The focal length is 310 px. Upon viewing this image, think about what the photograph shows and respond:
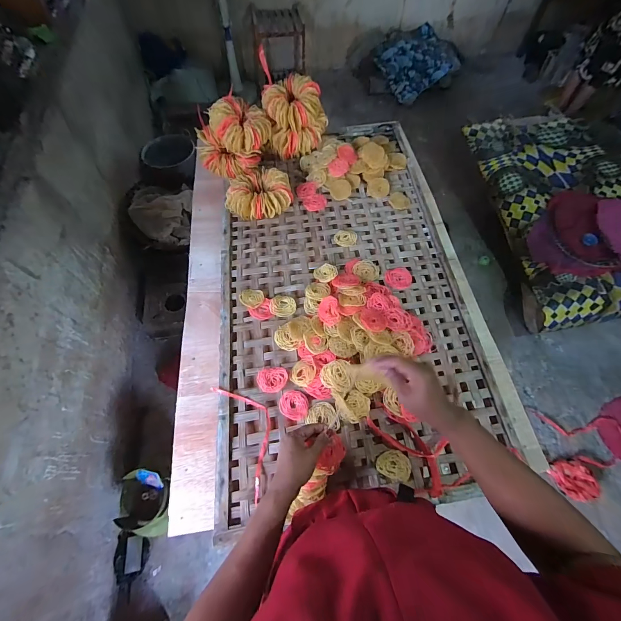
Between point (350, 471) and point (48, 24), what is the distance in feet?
6.108

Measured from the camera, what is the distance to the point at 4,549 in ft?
2.359

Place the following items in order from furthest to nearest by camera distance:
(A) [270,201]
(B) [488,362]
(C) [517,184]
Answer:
1. (C) [517,184]
2. (A) [270,201]
3. (B) [488,362]

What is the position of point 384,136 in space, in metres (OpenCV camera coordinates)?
(0.247, -0.582, 1.037)

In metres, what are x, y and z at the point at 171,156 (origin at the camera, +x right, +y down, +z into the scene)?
(-0.755, -0.840, 1.691)

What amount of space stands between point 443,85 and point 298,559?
2874 mm

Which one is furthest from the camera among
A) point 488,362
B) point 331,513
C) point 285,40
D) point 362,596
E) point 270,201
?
point 285,40

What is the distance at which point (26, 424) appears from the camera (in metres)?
0.834

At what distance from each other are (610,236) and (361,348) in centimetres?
135.6

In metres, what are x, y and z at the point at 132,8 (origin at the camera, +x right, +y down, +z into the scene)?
(-1.050, -1.776, 1.827)

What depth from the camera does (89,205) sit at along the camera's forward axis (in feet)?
4.112

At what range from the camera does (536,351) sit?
1434 mm

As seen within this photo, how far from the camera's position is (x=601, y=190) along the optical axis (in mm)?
1473

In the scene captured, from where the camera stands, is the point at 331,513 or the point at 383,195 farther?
the point at 383,195

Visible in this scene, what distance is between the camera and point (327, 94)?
7.984 feet

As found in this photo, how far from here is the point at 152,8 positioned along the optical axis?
185.8 cm

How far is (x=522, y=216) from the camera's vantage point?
58.72 inches

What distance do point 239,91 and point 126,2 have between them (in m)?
0.727

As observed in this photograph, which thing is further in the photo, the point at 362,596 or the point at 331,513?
the point at 331,513

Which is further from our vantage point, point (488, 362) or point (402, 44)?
point (402, 44)

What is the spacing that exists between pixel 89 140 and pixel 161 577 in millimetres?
1702

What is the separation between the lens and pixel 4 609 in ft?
2.268

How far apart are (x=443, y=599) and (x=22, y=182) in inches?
52.57
